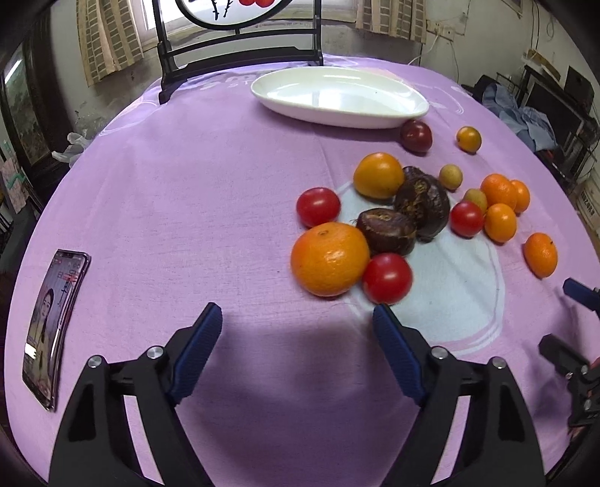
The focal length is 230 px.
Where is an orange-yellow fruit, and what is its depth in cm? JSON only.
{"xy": [330, 256], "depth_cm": 11.2}
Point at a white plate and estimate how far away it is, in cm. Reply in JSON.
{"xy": [340, 97], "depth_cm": 29.7}
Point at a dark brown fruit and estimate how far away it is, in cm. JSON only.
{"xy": [422, 198], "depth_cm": 13.3}
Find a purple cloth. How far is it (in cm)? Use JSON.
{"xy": [180, 202], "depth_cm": 18.0}
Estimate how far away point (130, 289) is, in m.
0.137
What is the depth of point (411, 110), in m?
0.262
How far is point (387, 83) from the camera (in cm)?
30.8
